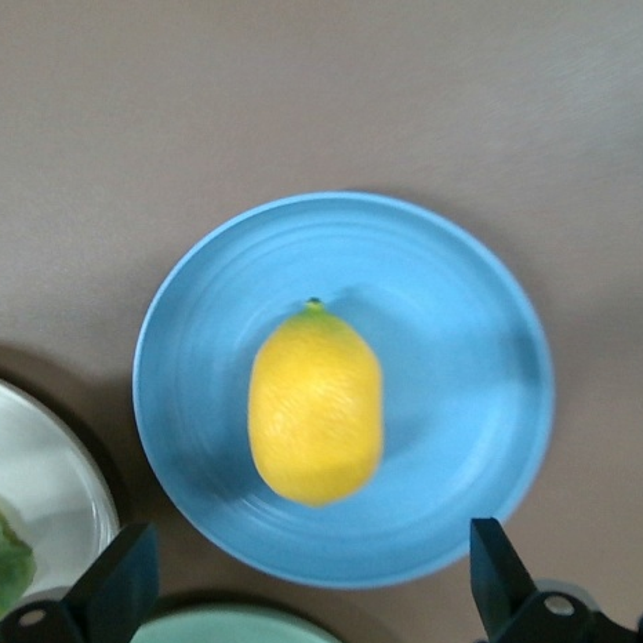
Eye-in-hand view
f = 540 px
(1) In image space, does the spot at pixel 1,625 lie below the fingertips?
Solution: Yes.
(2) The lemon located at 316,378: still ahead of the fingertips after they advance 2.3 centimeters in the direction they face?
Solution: yes
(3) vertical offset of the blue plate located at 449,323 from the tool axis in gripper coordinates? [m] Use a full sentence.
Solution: The gripper's vertical error to the blue plate located at 449,323, expressed in its own frame, is 0.054 meters up.
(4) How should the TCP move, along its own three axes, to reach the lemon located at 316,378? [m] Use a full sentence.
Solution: The hand-frame displacement from the fingertips to the lemon located at 316,378 is 0.002 meters left, 0.036 meters up and 0.052 meters forward.
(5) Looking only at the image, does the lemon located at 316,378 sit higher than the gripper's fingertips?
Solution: Yes.
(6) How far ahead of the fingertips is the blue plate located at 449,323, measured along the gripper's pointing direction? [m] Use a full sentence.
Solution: The forward distance from the fingertips along the gripper's axis to the blue plate located at 449,323 is 0.096 meters.
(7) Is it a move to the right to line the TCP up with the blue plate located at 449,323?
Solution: yes
